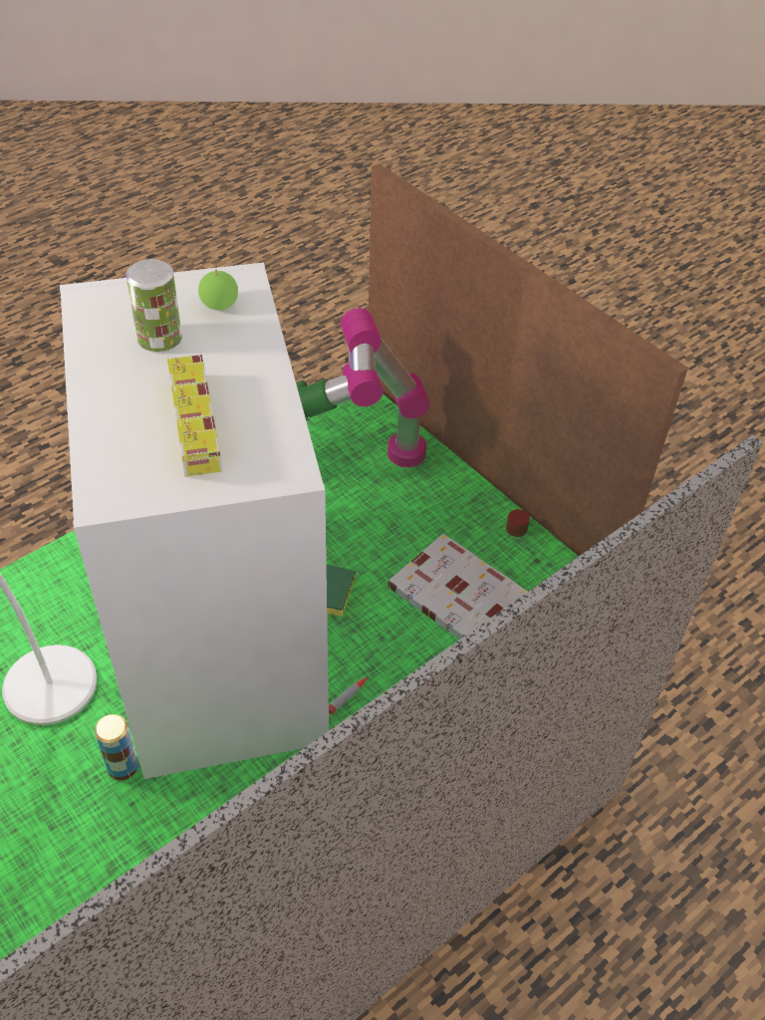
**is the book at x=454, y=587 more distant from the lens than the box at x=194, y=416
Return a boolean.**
True

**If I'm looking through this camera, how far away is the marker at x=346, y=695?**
1.93 m.

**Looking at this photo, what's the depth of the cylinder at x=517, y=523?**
2.19 m.

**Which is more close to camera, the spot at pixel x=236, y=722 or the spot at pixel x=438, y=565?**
The spot at pixel x=236, y=722.

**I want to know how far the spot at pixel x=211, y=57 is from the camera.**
4.52 m.

